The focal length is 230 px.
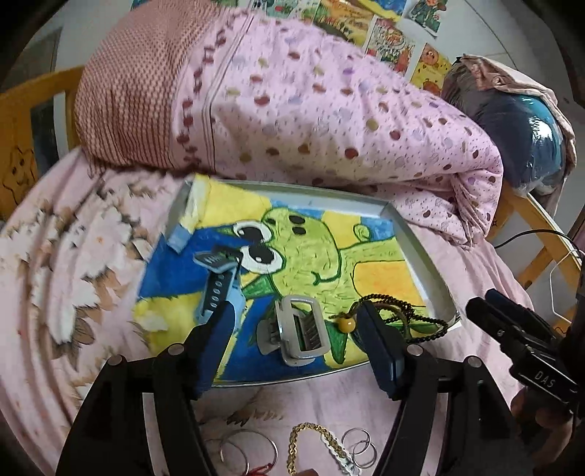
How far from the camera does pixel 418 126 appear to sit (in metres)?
0.275

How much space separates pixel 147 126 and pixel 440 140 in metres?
0.445

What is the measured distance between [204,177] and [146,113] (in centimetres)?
13.7

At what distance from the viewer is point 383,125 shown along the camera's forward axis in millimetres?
272

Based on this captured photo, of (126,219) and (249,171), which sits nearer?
(126,219)

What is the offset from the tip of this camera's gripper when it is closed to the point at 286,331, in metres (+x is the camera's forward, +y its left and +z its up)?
(0.043, 0.005, -0.033)

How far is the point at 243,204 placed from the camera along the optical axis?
30.5cm

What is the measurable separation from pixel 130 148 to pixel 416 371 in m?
0.416

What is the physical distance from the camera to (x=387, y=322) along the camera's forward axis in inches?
9.43

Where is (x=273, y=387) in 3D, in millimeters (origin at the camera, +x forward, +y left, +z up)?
(165, 17, -120)

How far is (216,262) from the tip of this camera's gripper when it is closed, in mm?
59

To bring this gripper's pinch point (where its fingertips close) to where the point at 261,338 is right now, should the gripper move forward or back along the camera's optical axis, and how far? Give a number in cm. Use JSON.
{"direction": "forward", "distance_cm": 6.0}

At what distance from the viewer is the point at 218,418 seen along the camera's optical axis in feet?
0.435

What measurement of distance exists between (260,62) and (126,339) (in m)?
0.377

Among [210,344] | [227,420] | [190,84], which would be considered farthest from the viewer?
[190,84]

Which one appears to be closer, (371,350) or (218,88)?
(371,350)

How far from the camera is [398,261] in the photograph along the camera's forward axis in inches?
12.90

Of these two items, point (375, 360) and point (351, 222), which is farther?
point (351, 222)

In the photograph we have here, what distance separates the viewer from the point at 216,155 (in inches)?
11.70

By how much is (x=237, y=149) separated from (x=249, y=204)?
8.2 cm

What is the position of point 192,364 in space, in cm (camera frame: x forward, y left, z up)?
(6.8, 3.7, -4.3)

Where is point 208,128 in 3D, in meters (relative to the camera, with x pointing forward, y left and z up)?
(0.244, 0.108, 0.152)

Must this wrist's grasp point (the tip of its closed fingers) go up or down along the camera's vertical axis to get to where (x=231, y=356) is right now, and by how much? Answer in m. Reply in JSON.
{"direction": "down", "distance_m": 0.062}

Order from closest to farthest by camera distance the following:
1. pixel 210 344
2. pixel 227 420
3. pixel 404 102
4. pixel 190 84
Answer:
pixel 210 344 < pixel 227 420 < pixel 190 84 < pixel 404 102

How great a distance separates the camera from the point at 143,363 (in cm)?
6.6

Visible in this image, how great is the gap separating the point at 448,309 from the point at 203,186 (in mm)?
373

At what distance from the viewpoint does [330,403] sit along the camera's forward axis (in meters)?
0.164
